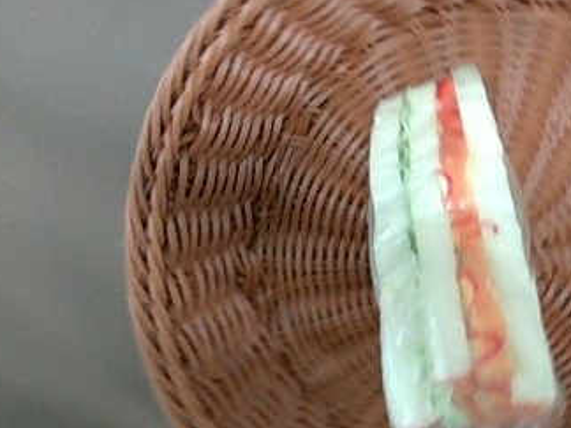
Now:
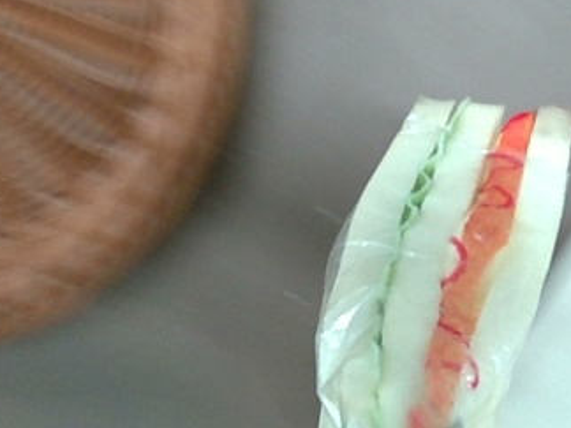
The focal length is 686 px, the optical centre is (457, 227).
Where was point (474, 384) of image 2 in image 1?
moved
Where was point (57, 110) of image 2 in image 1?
out of view
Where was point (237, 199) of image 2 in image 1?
out of view
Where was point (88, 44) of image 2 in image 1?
out of view
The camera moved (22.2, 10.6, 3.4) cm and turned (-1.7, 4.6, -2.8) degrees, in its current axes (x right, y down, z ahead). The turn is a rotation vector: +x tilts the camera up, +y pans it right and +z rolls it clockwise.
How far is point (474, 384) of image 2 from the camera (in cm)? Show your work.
Same point in image 1: it moved, so can't triangulate
Depth by eye ≈ 13.8 cm
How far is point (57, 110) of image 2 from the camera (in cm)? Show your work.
Same point in image 1: out of view, so can't triangulate
Depth by eye ≈ 28.3 cm
